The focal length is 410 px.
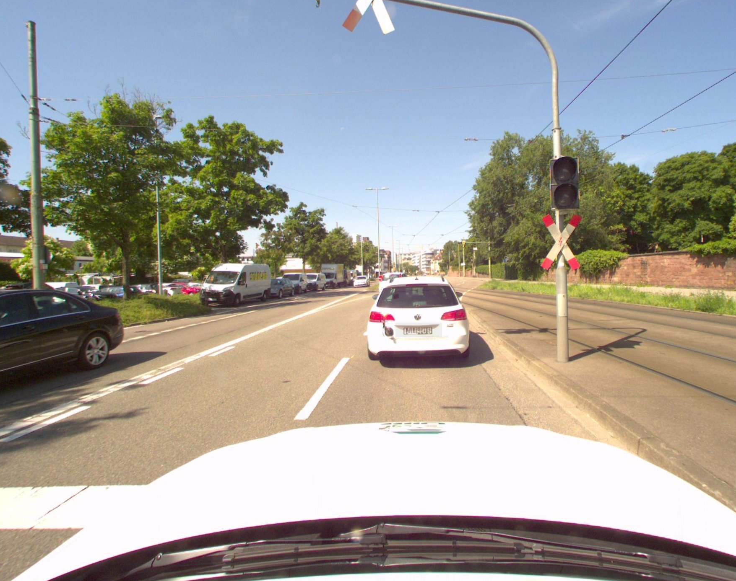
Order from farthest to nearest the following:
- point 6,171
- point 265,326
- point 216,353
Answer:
point 6,171, point 265,326, point 216,353

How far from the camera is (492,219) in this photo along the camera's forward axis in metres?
50.2

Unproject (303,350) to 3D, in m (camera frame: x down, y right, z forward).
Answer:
(1.19, -1.27, 8.55)

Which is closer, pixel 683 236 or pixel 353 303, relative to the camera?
pixel 353 303

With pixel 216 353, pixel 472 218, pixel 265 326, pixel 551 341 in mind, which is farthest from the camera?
pixel 472 218

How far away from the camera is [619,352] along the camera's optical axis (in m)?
6.42

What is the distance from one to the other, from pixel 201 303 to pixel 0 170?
9425mm

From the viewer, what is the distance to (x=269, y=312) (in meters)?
19.1

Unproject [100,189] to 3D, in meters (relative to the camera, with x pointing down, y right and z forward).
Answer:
(-4.14, -10.89, 17.69)

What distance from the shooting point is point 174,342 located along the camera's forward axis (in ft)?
34.9

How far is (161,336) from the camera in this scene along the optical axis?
1216cm

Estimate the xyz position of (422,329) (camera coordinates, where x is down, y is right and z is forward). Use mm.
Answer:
(576, 841, 6142)

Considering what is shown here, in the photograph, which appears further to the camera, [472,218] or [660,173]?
[660,173]

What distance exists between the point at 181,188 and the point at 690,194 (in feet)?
245

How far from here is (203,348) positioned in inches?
375

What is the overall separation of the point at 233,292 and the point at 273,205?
20.2 feet

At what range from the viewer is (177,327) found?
1437cm

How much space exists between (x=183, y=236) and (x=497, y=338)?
83.1 ft

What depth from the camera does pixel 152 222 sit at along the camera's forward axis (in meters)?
27.5

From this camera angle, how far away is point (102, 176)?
18767mm

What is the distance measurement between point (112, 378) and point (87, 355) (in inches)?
45.4

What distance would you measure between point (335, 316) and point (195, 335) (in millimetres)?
5085

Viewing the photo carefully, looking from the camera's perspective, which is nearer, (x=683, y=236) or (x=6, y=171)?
(x=6, y=171)
